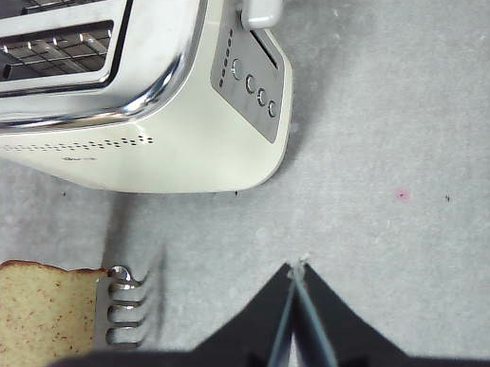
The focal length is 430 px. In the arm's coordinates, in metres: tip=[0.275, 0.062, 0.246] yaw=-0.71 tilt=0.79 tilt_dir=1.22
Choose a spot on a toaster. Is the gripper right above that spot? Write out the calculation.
Toaster: pixel (173, 105)
Spot straight below the gripper: (397, 318)
Offset right in the picture ≈ -0.100 m
Offset up in the picture ≈ 0.110 m
Picture right, in the arm's axes = (cos(yaw), sin(yaw)) = (cos(-0.71), sin(-0.71)) = (0.758, -0.652)
Picture up, in the arm's axes = (-sin(yaw), cos(yaw)) = (0.652, 0.758)
Move = offset right × picture right + offset up × picture up = -0.100 × (0.758, -0.652) + 0.110 × (0.652, 0.758) = (-0.004, 0.149) m
Goal = tip + move = (0.275, 0.062) + (-0.004, 0.149) = (0.271, 0.211) m
Distance to move = √((-0.004)² + 0.149²) = 0.149 m
Lined up (within 0.02 m)? 0.149 ≥ 0.02, so no
